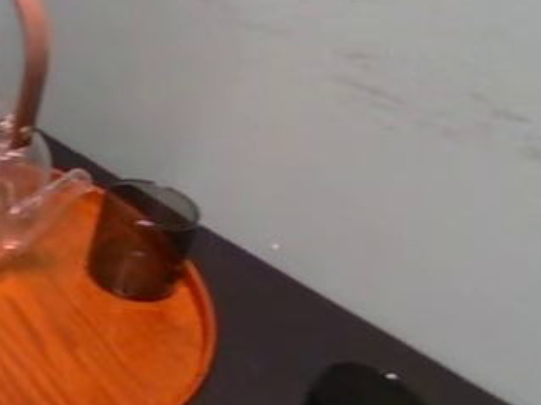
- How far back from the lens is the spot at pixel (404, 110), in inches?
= 19.9
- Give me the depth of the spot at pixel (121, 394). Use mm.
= 344
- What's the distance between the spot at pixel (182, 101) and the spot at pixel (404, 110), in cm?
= 19.4
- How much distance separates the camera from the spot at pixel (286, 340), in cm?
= 46.3
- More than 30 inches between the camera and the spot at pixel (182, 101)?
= No
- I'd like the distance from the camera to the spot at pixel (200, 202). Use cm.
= 59.5
